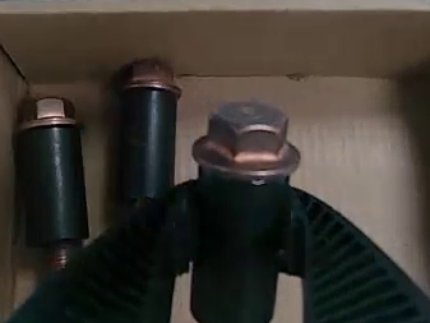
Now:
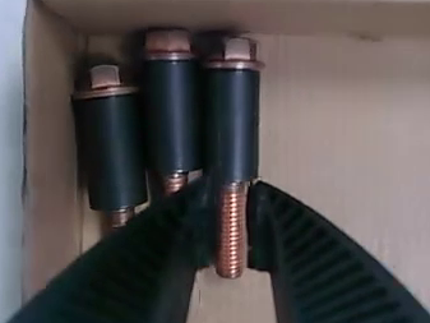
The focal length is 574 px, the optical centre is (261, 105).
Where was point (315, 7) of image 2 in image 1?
[248, 23]
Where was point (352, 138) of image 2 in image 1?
[296, 172]
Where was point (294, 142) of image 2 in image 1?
hidden
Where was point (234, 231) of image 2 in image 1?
hidden
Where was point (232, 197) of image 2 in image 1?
hidden
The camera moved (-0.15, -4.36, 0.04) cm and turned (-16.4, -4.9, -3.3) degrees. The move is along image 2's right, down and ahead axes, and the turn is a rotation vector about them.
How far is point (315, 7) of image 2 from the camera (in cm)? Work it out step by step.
Match in image 1: (248, 23)
Lens distortion: small
With the camera's turn undone = (248, 23) rotated by (16.4, 4.9, 3.3) degrees = (309, -157)
Parallax in y = -157 - 7 = -164 px
Pixels from centre = -157 - 105 = -262 px
Depth = (focal length * move down - pixels from centre * move ahead) / parallax = (574 * (-4.36) - (-262) * 0.04) / (-164) = (-2502.64 - (-10.48)) / (-164) = -2492.16 / (-164) = 15.2 cm
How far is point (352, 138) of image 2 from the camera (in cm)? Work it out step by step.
Match in image 1: (296, 172)
Lens distortion: small
With the camera's turn undone = (296, 172) rotated by (16.4, 4.9, 3.3) degrees = (347, 10)
Parallax in y = 10 - 138 = -128 px
Pixels from centre = 10 - 105 = -95 px
Depth = (focal length * move down - pixels from centre * move ahead) / parallax = (574 * (-4.36) - (-95) * 0.04) / (-128) = (-2502.64 - (-3.8)) / (-128) = -2498.84 / (-128) = 19.5 cm
